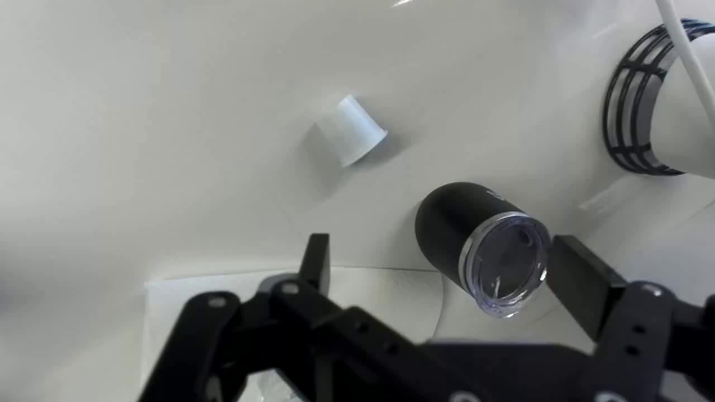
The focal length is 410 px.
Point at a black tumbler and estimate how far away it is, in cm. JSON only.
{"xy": [458, 224], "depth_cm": 34.9}
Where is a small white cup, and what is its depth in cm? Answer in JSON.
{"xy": [352, 132], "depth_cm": 33.4}
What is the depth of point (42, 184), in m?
0.32
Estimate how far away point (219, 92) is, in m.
0.33
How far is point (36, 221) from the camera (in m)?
0.33
